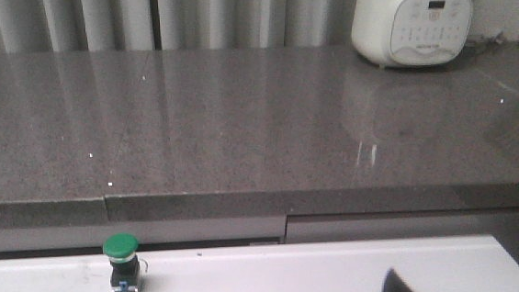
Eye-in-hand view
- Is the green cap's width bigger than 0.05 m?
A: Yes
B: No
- B
